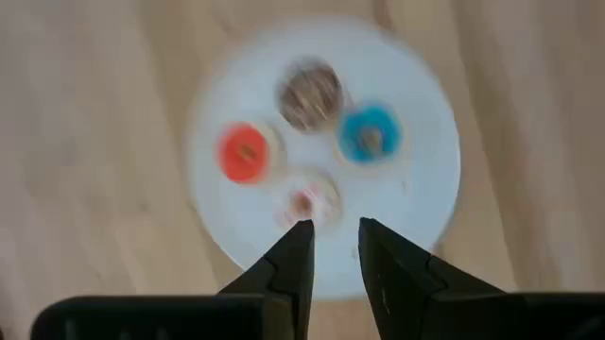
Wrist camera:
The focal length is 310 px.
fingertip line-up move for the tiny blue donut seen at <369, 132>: Right: 3.4 centimetres, then up: 1.0 centimetres
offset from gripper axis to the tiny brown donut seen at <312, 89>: Left: 0.5 centimetres, then up: 3.8 centimetres
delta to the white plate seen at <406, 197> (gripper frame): Right: 6.0 centimetres, then down: 3.3 centimetres, then forward: 9.8 centimetres
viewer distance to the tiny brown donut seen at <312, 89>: 21.3 centimetres
